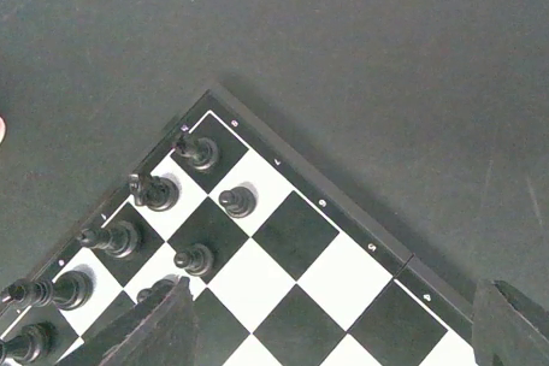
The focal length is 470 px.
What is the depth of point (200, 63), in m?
0.28
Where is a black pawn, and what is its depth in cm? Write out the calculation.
Pixel: (237, 201)
Edge pixels: (223, 206), (254, 198)
Size in the image = sqrt((254 - 223)^2 + (206 - 198)^2) = 32 px
Real size ≈ 1.6 cm
Depth = focal length * real size / size in the image = 470 * 1.6 / 32 = 23.5 cm
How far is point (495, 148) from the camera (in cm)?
23.8
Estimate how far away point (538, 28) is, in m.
0.25
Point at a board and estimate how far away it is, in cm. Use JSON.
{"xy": [329, 331], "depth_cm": 21.4}
